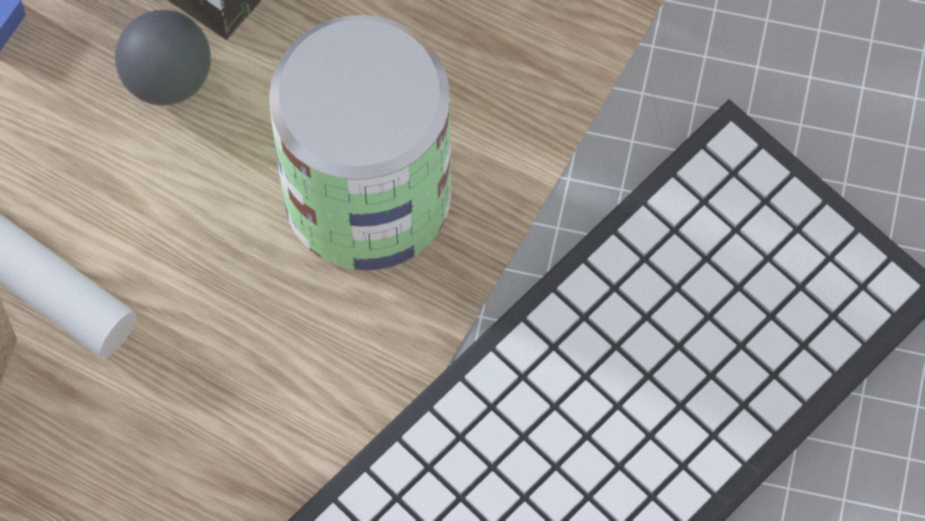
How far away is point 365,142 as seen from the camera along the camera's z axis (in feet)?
3.832

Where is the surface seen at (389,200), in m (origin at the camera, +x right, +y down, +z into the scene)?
(-0.030, -0.025, 1.193)

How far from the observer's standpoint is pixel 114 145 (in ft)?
4.226

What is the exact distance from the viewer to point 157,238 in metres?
1.272

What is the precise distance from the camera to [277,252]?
4.163 ft

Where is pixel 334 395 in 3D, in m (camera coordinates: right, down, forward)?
(-0.056, 0.058, 1.244)

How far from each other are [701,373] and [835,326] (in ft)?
0.204

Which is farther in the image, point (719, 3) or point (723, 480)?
point (719, 3)

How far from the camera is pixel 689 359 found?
1.236 m

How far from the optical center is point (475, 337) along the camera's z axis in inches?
49.40

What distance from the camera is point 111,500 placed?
1.227 metres

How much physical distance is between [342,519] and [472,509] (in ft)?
0.179

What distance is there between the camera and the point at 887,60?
1304 millimetres

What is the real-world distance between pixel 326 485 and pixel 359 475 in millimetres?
15

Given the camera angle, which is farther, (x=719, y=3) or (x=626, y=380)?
(x=719, y=3)

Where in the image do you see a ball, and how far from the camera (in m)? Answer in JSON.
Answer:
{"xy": [162, 57], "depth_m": 1.259}

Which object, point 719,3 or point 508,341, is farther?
point 719,3

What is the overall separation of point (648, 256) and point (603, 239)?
0.021m
